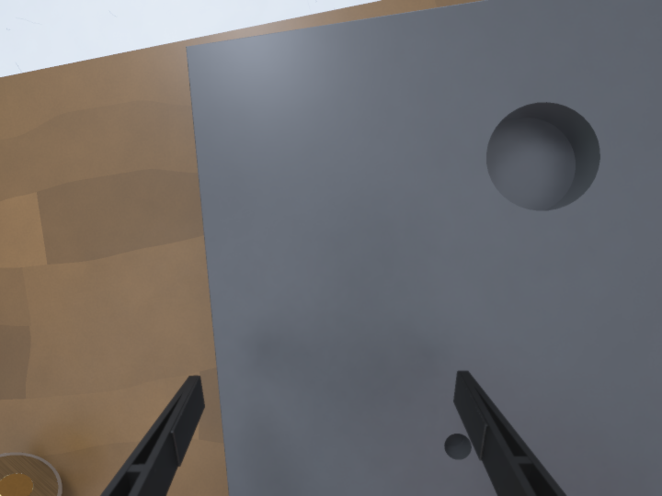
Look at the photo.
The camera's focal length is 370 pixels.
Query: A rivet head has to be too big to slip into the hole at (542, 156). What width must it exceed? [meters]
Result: 0.035
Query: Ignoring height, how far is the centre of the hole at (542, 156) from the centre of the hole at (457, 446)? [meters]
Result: 0.099
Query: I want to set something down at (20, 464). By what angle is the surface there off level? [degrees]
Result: 90
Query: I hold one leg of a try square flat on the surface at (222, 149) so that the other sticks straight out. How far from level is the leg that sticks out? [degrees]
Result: 90
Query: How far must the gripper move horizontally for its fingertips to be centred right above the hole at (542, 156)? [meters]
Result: 0.097
